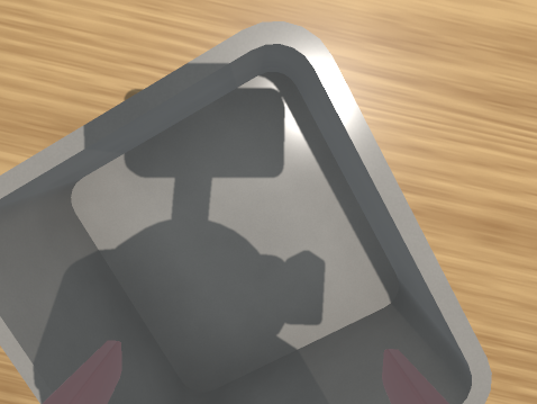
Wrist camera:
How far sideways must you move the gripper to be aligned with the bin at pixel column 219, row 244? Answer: 0.7 inches to the left
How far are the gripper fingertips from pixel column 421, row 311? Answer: 4.4 inches
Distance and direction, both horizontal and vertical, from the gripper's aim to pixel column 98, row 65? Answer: 3.1 inches to the left and 3.4 inches up
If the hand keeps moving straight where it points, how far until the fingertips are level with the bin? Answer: 4.6 inches
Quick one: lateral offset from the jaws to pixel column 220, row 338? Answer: 0.7 inches to the left
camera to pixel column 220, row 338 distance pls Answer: 9.1 inches
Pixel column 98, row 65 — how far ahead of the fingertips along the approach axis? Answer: 4.8 inches
